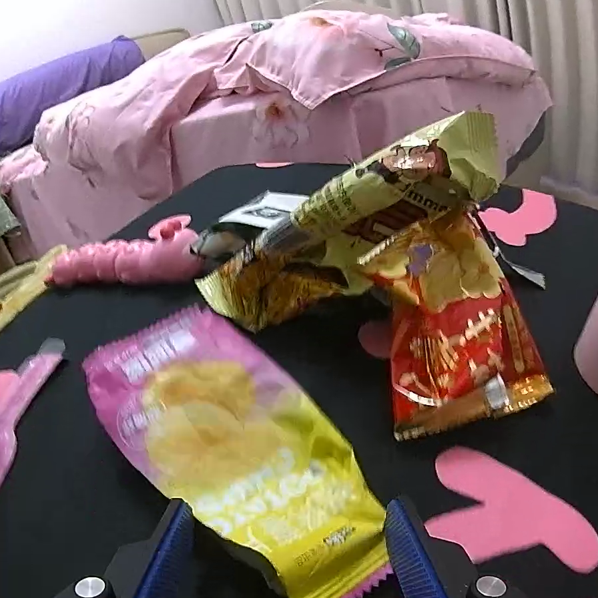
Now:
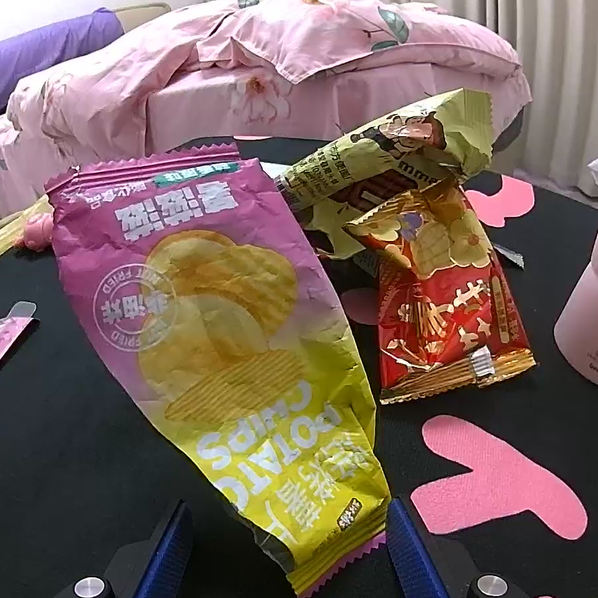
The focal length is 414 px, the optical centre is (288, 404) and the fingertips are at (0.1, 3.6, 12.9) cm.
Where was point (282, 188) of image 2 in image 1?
[294, 226]
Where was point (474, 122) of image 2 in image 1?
[480, 145]
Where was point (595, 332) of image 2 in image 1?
out of view
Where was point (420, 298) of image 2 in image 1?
[430, 333]
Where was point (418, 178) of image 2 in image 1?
[427, 207]
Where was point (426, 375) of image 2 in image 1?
[437, 409]
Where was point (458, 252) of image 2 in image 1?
[469, 282]
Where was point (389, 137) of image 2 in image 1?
[392, 170]
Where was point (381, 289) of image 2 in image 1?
[394, 323]
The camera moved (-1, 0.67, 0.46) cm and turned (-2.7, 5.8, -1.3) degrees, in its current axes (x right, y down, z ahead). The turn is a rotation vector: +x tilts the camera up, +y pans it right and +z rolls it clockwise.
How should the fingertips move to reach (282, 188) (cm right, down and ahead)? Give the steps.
Same point in image 1: (294, 226)
Lens distortion: significant, but it mostly cancels in the depth
With the camera's turn undone = (294, 226) rotated by (2.7, -5.8, 1.3) degrees = (256, 201)
Parallax in x = 256 - 282 = -26 px
Pixels from centre = 256 - 288 = -32 px
Depth = (focal length * move right - pixels from centre * move ahead) / parallax = (414 * (-1) - (-32) * 0.46) / (-26) = (-414 - (-14.72)) / (-26) = -399.28 / (-26) = 15.4 cm
Right of the camera ≈ -0.2 cm
Down from the camera ≈ -9.0 cm
Offset = (right, down, depth) - fingertips = (-0.2, -9.0, 15.4) - (0.1, 3.6, 12.9) = (-0.3, -12.6, 2.5) cm
Would the fingertips close on that exact spot? no
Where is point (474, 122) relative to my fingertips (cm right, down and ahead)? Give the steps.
Same point in image 1: (480, 145)
Lens distortion: too large to triangulate
Depth by eye ≈ 12.5 cm
Right of the camera ≈ 7.5 cm
Down from the camera ≈ -11.4 cm
Offset = (right, down, depth) - fingertips = (7.5, -11.4, 12.5) - (0.1, 3.6, 12.9) = (7.4, -15.0, -0.4) cm
Would the fingertips close on that exact spot? no
